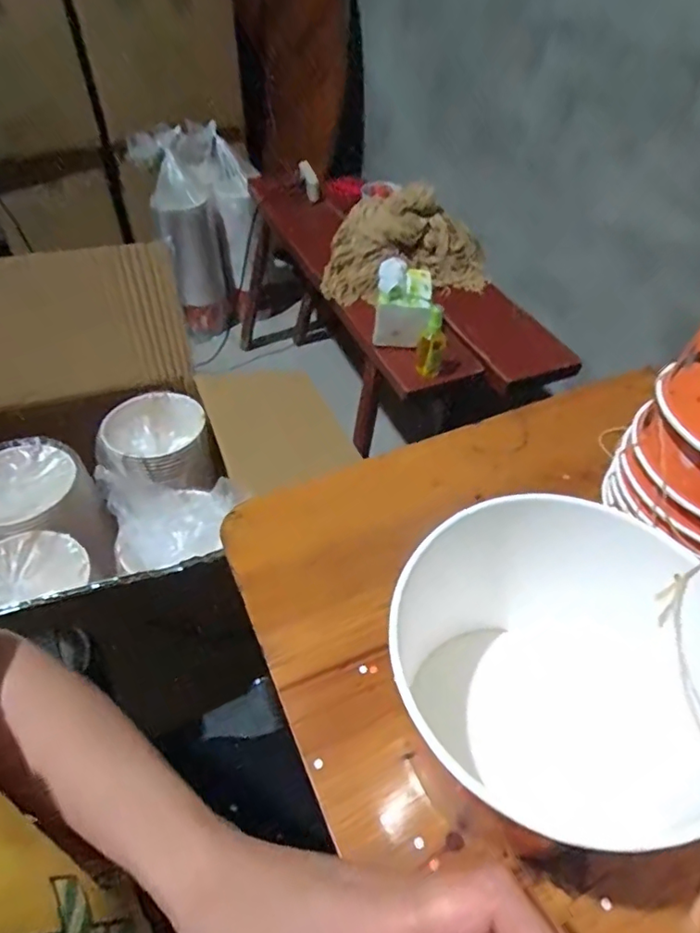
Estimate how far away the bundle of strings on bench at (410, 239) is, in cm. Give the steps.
Opposite edges: (320, 282), (486, 282)
Real size ~ 33.8 cm
Size in pixels = 486 - 320 = 166 px
Focal length ~ 540 px
Depth = focal length * real size / size in pixels = 540 * 33.8 / 166 = 110.0 cm
